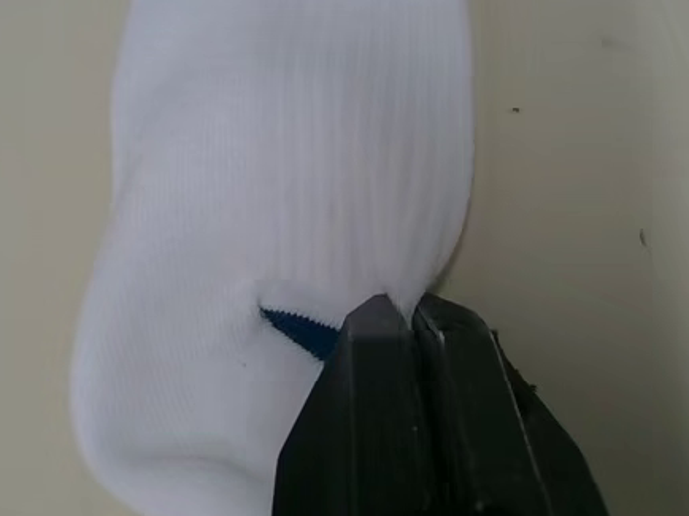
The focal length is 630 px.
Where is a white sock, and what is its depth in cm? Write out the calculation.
Pixel: (292, 110)
Edges: (113, 194), (465, 213)
Apparent size = √((465 - 113)² + (213 - 194)²) = 353 px
Physical size ≈ 6.1 cm
Depth = focal length · physical size / apparent size = 630 · 6.1 / 353 = 10.9 cm
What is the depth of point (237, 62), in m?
0.10
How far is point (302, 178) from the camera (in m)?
0.10
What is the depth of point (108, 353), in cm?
10.1
